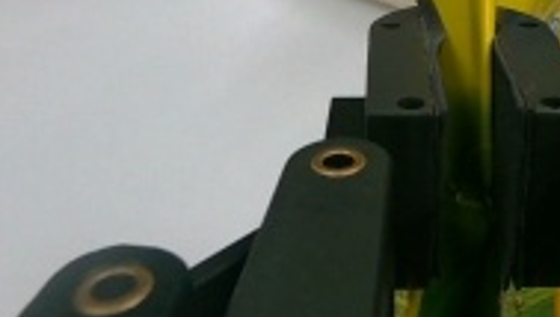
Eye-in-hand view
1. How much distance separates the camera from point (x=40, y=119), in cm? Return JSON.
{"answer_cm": 38}
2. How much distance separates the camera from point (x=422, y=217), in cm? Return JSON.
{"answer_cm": 8}
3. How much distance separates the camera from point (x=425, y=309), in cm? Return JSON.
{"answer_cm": 10}
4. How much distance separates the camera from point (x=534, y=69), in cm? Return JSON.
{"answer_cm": 8}
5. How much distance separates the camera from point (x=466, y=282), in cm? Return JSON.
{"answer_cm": 10}
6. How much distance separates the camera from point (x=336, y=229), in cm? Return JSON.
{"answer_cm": 7}
